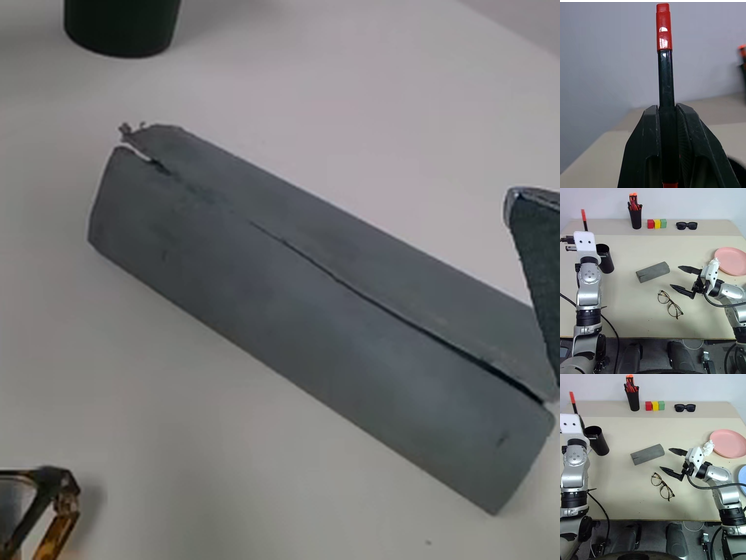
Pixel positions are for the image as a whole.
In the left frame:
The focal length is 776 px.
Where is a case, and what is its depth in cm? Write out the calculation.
Location: (327, 306)
Endpoints: (114, 147), (547, 436)
Size in the image = √((547 − 114)² + (436 − 147)²) = 521 px
Physical size ≈ 14.8 cm
Distance = focal length × physical size / size in the image = 776 × 14.8 / 521 = 22.0 cm
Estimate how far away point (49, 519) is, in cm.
18.1
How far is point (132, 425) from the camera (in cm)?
21.1
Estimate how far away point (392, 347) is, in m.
0.215
